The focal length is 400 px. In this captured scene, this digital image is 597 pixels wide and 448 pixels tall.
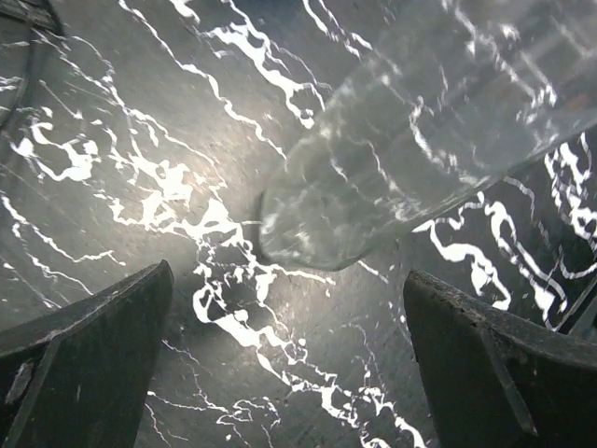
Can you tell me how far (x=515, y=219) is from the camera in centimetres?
31.2

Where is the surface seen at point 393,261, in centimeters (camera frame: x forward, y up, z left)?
(28.1, -2.6, -6.5)

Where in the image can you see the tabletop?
[90, 140]

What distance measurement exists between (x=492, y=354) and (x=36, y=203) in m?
0.236

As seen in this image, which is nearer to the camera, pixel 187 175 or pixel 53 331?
pixel 53 331

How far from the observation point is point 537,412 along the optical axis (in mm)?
69

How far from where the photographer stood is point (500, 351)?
8.1cm

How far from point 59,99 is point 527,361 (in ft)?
0.844

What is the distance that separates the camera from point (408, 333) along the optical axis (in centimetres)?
28.0

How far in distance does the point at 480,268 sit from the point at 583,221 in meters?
0.109

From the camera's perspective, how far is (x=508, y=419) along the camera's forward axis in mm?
77

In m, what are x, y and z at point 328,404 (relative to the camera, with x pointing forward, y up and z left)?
(0.261, -0.117, -0.020)

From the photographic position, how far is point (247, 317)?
9.86 inches

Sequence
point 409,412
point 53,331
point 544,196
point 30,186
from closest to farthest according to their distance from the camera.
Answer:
point 53,331, point 30,186, point 409,412, point 544,196

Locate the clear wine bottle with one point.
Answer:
(463,121)

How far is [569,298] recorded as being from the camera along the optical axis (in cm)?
32.2

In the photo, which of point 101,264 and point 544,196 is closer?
point 101,264

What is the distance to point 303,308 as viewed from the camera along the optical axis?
0.855ft

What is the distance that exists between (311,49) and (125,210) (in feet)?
0.529
